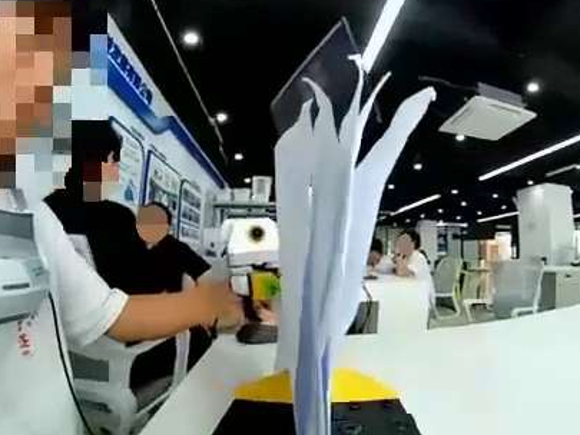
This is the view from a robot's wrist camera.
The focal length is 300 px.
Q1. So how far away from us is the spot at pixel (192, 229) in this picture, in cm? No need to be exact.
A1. 417

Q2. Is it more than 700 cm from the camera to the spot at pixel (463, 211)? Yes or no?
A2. no

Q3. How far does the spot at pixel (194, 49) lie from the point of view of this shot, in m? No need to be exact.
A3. 2.75

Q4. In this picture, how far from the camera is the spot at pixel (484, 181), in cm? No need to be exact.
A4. 508

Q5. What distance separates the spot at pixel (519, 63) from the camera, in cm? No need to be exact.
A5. 215

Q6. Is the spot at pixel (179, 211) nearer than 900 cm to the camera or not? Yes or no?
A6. yes

